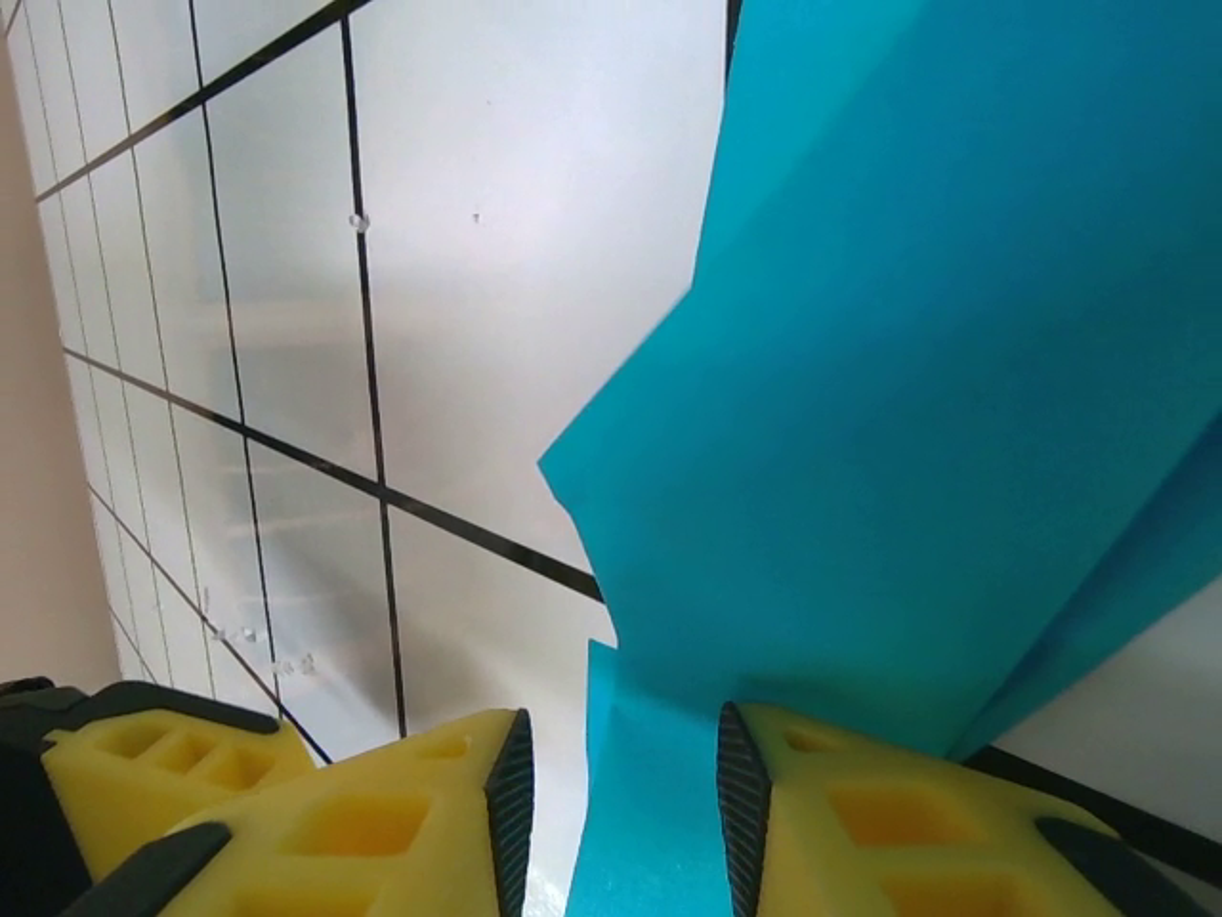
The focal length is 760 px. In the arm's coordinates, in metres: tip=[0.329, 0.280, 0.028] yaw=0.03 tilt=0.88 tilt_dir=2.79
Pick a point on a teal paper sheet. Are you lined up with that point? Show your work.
Teal paper sheet: at (927, 377)
Going straight down, the gripper lands at: (679, 719)
Error right in the picture ≈ 0.031 m
Error up in the picture ≈ 0.046 m
Picture right, in the arm's axes = (cos(yaw), sin(yaw)) = (cos(0.03), sin(0.03)) = (1.000, 0.030)
Picture up, in the arm's axes = (-sin(yaw), cos(yaw)) = (-0.030, 1.000)
Move = error right × picture right + error up × picture up = 0.031 × (1.000, 0.030) + 0.046 × (-0.030, 1.000) = (0.030, 0.047) m
Goal = tip + move = (0.329, 0.280) + (0.030, 0.047) = (0.359, 0.327) m
Distance to move = √(0.030² + 0.047²) = 0.056 m
Lined up (within 0.02 m)? 0.056 ≥ 0.02, so no
